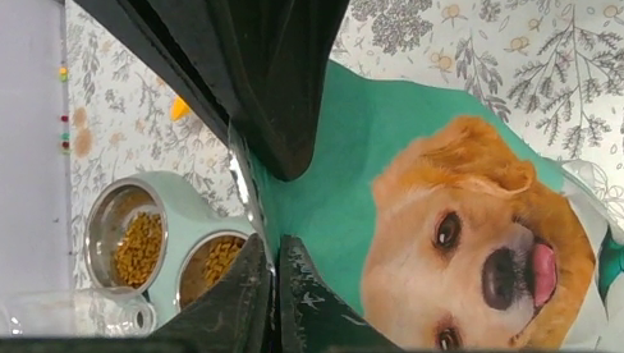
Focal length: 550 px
Give me the range from the camera to point (180, 252). Use cm. No need to be exact. Don't use digits. fifty-five centimetres
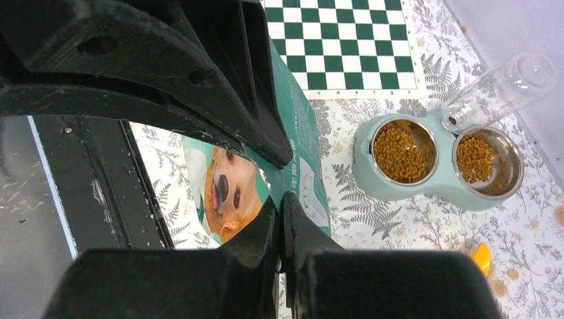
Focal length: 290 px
Give me the range from the camera to point (372, 176). Use cm. No need to be exact. Don't use digits. forty-eight centimetres
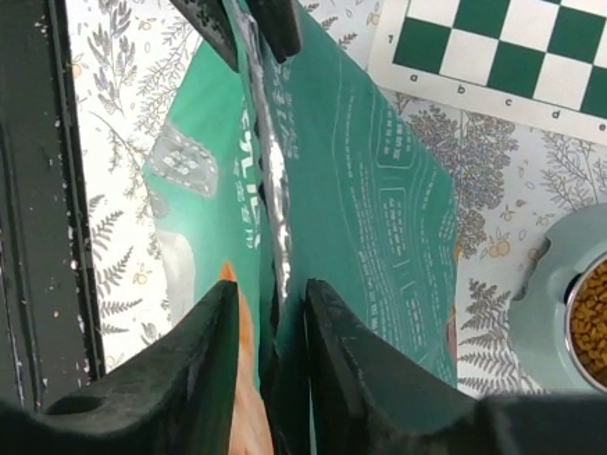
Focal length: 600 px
Give me the range from the camera to point (418, 57). Use cm. No need to be exact. Don't use digits. forty-six centimetres
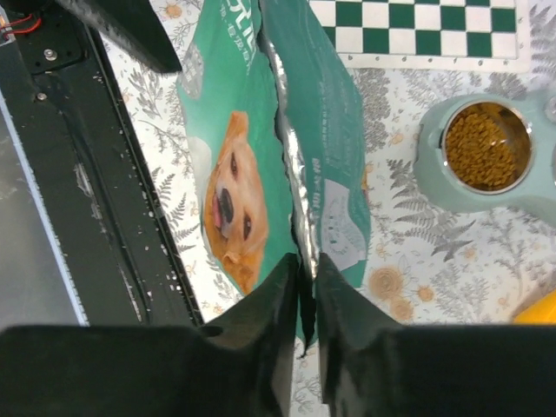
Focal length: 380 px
Give me the range from the camera to point (88, 79). Use cm. No need to be exact. Don't use digits. fifty-one centimetres
